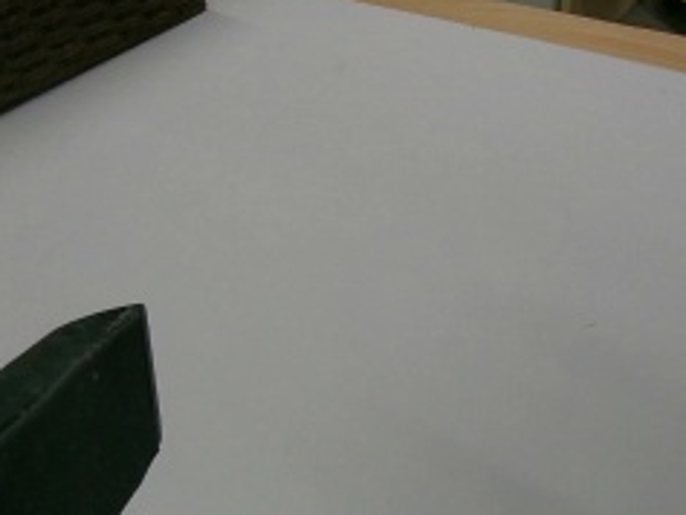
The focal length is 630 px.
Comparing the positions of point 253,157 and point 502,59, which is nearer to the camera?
point 253,157

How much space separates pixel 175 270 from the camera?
1.000ft

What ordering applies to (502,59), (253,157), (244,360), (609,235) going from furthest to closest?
(502,59) > (253,157) > (609,235) > (244,360)

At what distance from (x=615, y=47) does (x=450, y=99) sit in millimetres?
158

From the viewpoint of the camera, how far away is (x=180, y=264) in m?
0.31

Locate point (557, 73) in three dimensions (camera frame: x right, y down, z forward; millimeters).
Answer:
(137, -117, 396)

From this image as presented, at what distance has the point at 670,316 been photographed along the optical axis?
0.24 m

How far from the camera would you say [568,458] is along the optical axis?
206 mm

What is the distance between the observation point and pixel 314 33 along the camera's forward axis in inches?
18.99

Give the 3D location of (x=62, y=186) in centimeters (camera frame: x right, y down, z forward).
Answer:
(-15.8, -4.0, 37.2)

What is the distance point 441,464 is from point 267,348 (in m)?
0.09

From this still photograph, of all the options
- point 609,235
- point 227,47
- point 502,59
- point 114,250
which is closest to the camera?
point 609,235

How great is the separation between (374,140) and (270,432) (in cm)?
19.3

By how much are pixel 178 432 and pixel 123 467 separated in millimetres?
161

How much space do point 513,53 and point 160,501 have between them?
350 mm

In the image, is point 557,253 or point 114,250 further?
point 114,250

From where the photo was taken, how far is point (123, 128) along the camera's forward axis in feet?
1.35

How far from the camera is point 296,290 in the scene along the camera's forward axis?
284 mm

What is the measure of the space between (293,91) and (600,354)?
270mm

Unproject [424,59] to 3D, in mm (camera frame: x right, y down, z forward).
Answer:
(56, -135, 431)

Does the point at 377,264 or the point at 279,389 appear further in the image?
the point at 377,264

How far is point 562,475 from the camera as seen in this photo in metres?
0.20

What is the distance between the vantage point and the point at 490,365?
23.8 centimetres
